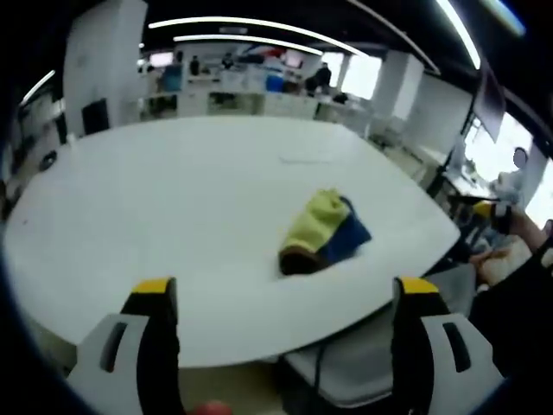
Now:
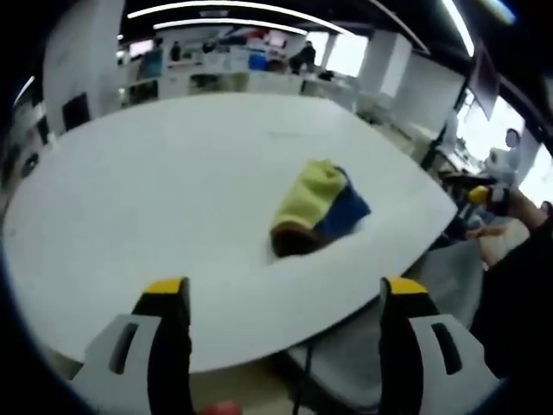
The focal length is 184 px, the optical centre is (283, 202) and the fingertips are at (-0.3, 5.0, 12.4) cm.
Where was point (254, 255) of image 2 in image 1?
[261, 272]
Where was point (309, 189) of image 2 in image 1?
[315, 217]
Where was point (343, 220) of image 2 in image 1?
[345, 246]
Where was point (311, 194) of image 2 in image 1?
[317, 221]
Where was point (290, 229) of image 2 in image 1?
[296, 252]
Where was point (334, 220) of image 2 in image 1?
[337, 246]
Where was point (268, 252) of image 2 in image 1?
[275, 270]
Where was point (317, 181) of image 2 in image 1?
[323, 210]
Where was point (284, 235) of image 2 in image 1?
[291, 257]
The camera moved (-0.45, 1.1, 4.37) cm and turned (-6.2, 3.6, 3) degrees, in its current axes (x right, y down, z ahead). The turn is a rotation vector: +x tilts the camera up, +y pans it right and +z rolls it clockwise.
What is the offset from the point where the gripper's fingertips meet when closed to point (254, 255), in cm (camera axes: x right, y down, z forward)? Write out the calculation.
Same point in image 1: (261, 272)
Lens distortion: small
Without the rotation = (261, 272) rotated by (6.2, -3.6, -3) degrees = (253, 252)
Disparity in y = 252 - 255 = -3 px, too small to triangulate
Estimated depth ~ 29.9 cm
Right of the camera ~ -4.8 cm
Down from the camera ~ 9.0 cm
Offset = (right, down, depth) - fingertips = (-4.8, 9.0, 29.9) - (-0.3, 5.0, 12.4) = (-4.5, 4.0, 17.5) cm
Would the fingertips close on that exact spot? no
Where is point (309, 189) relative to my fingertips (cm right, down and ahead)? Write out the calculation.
Same point in image 1: (315, 217)
Lens distortion: small
Without the rotation = (315, 217) rotated by (6.2, -3.6, -3) degrees = (303, 196)
Disparity in y = 196 - 189 = 7 px, too small to triangulate
Estimated depth ~ 34.9 cm
Right of the camera ~ 5.1 cm
Down from the camera ~ -2.4 cm
Offset = (right, down, depth) - fingertips = (5.1, -2.4, 34.9) - (-0.3, 5.0, 12.4) = (5.4, -7.4, 22.5) cm
Would the fingertips close on that exact spot? no
